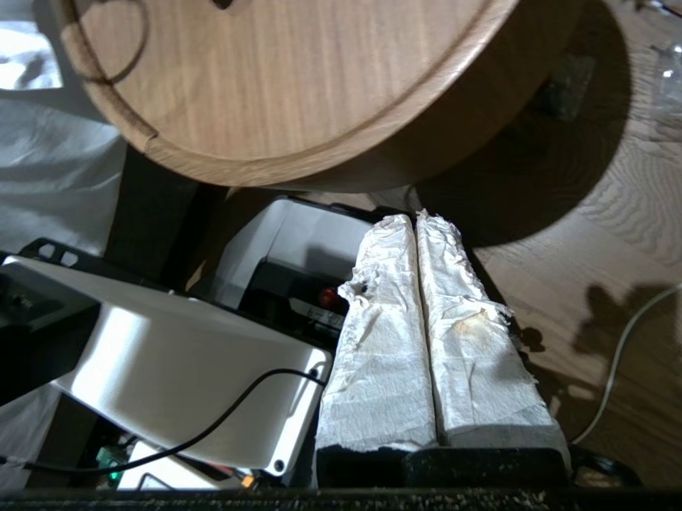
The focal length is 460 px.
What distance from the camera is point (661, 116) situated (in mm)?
669

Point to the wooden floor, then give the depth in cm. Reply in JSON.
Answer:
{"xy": [663, 284], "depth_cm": 69.4}

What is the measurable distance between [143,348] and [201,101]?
17.4 centimetres

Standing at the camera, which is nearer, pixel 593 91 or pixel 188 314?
pixel 188 314

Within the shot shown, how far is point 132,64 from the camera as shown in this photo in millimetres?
361

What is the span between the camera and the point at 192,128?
33.8 cm

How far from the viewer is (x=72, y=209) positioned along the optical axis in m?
0.721

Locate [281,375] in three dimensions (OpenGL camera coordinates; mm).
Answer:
(-54, -112, -431)

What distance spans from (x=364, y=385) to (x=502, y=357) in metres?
0.025

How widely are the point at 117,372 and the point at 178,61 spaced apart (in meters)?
0.219

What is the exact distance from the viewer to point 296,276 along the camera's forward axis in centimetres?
70.8

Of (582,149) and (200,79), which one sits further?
(582,149)

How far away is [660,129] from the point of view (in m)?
0.671

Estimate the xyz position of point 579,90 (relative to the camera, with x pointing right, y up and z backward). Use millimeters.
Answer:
(392, 272, -720)

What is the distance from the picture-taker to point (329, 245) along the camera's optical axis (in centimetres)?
67.4

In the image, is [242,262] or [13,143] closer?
[13,143]

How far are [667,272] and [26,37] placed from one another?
93.7cm

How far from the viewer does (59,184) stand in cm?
68.9
